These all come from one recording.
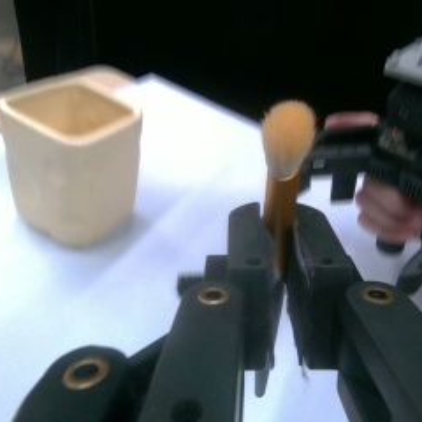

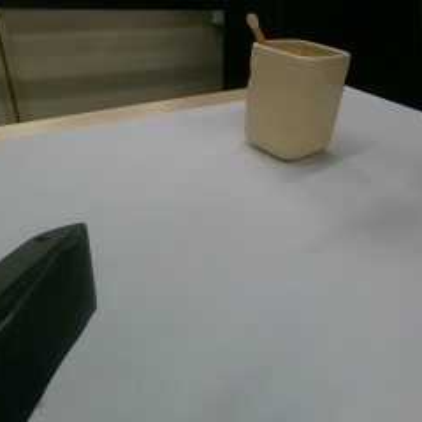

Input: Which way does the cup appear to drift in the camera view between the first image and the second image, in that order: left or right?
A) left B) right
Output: B
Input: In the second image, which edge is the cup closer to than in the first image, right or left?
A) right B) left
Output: A
